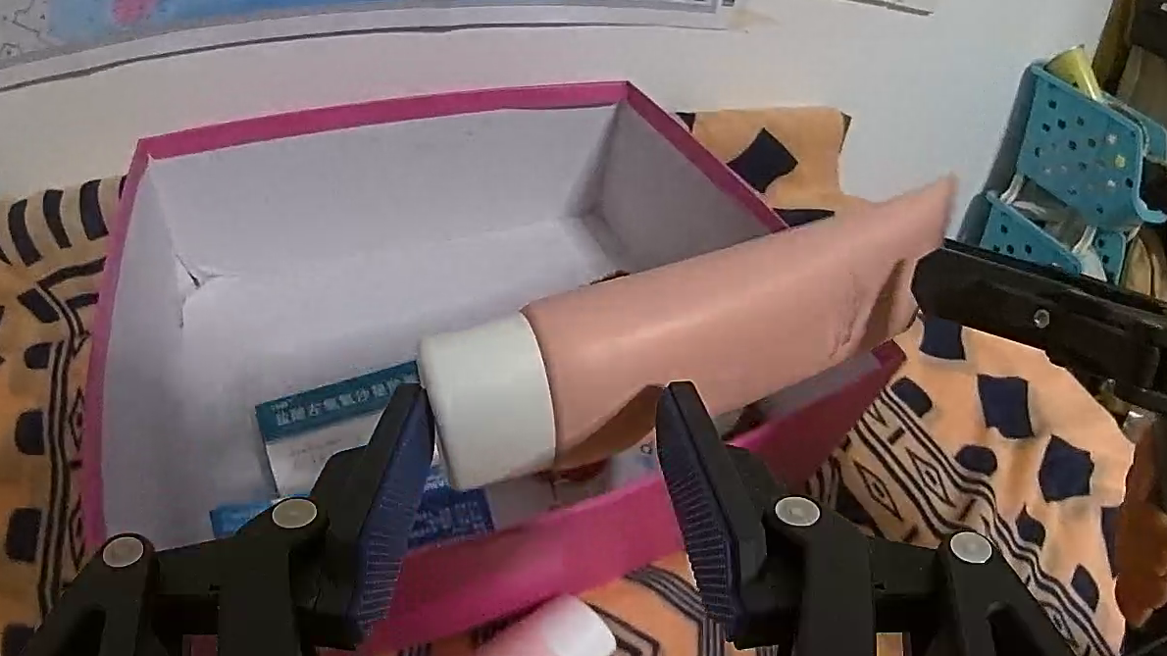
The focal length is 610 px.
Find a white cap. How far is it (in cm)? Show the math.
Pixel: (482, 378)
Edge pixels: (434, 417), (549, 385)
Apparent size = sqrt((549 - 434)**2 + (417 - 385)**2) = 119 px
True size ~ 2.3 cm
Depth = focal length * true size / apparent size = 610 * 2.3 / 119 = 11.8 cm
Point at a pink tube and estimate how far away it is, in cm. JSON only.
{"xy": [558, 382], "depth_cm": 11.5}
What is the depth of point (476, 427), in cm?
11.1
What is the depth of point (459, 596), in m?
0.166
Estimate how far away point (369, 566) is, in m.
0.073
